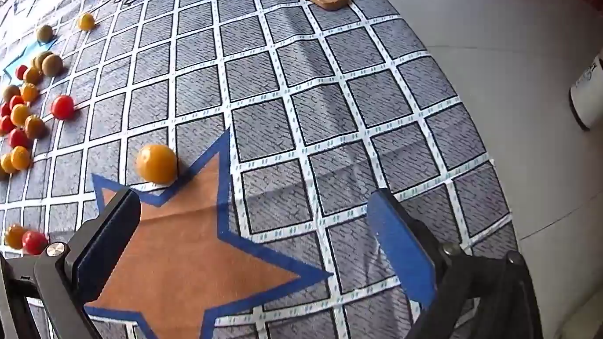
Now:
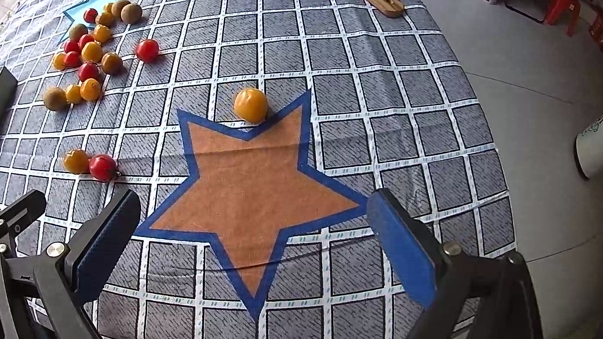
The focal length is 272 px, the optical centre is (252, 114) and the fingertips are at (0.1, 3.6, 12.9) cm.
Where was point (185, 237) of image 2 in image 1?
[114, 315]
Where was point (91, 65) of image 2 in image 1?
[18, 130]
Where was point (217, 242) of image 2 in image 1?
[143, 322]
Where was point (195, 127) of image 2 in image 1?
[108, 193]
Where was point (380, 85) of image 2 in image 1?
[321, 106]
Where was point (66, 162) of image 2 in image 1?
[9, 236]
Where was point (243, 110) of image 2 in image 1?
[146, 172]
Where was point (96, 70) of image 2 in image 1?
[24, 135]
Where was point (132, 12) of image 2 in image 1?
[52, 65]
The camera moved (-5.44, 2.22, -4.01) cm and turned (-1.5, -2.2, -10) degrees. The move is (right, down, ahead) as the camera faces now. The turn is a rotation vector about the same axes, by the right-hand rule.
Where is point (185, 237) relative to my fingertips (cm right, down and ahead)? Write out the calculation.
Same point in image 1: (114, 315)
Lens distortion: too large to triangulate
Depth ≈ 16.0 cm
Right of the camera ≈ -4.3 cm
Down from the camera ≈ 8.0 cm
From the fingertips = (right, down, depth) − fingertips = (-4.3, 8.0, 16.0) − (0.1, 3.6, 12.9) = (-4.4, 4.4, 3.1) cm
Between the fingers? no
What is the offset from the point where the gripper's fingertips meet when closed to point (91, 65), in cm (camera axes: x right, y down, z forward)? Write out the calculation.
Same point in image 1: (18, 130)
Lens distortion: too large to triangulate
Depth ≈ 23.6 cm
Right of the camera ≈ -16.3 cm
Down from the camera ≈ -5.0 cm
From the fingertips = (right, down, depth) − fingertips = (-16.3, -5.0, 23.6) − (0.1, 3.6, 12.9) = (-16.4, -8.6, 10.7) cm
Between the fingers? no
